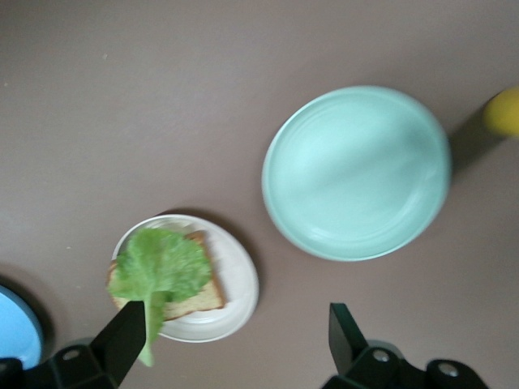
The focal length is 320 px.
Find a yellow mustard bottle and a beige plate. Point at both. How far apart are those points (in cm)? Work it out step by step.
Yellow mustard bottle: at (503, 109), depth ~ 30.6 cm
Beige plate: at (239, 286), depth ~ 43.1 cm
Difference in the image plane ~ 34.0 cm
Depth difference = 43.1 - 30.6 = 12.5 cm
Total distance = sqrt(difference in the image plane**2 + depth difference**2) = sqrt(34.0**2 + 12.5**2) = 36.2 cm
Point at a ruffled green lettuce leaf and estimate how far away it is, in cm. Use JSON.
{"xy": [160, 263], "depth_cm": 38.7}
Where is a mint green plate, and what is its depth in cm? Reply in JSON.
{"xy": [357, 172], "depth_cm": 36.3}
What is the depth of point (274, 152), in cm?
35.0
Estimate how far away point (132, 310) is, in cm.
13.7
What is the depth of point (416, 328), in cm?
42.9
